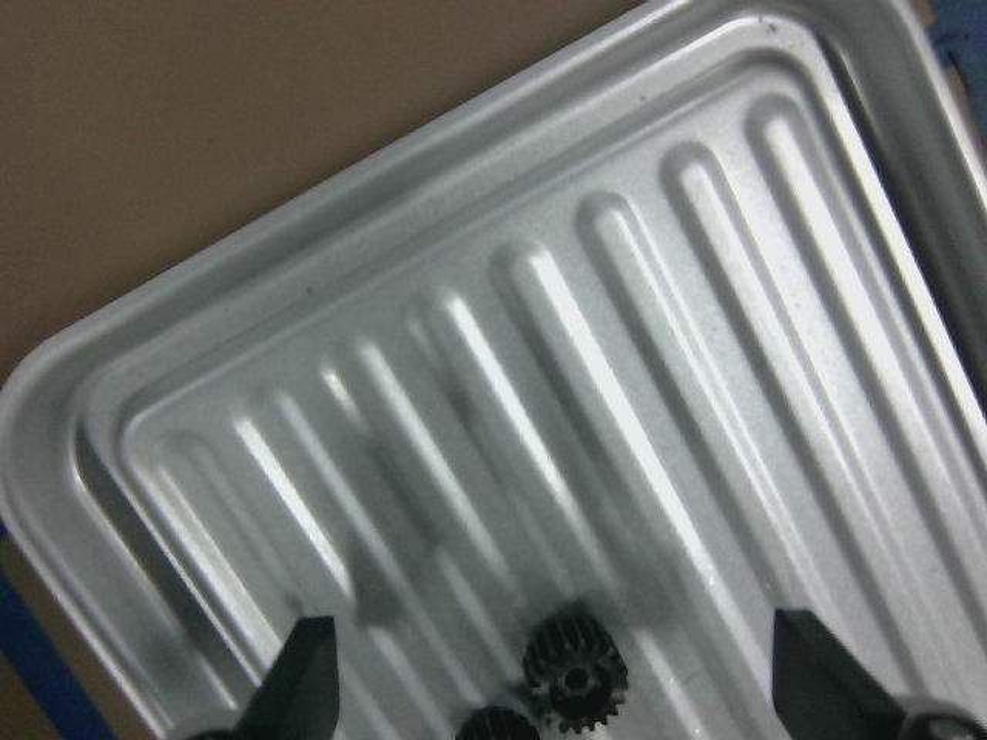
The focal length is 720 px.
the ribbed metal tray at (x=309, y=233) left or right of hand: Left
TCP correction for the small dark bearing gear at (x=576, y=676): 0.2 inches right, 0.4 inches down
